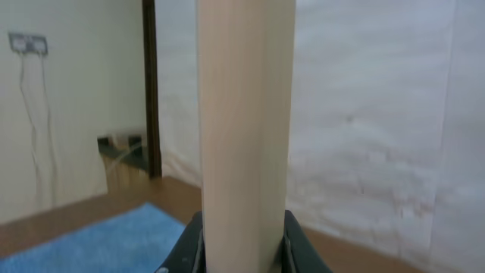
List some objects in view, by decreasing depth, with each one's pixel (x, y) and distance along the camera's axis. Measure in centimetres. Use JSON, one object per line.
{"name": "wall power socket", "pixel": [20, 42], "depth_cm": 126.2}
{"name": "blue cloth", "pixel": [139, 240], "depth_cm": 52.5}

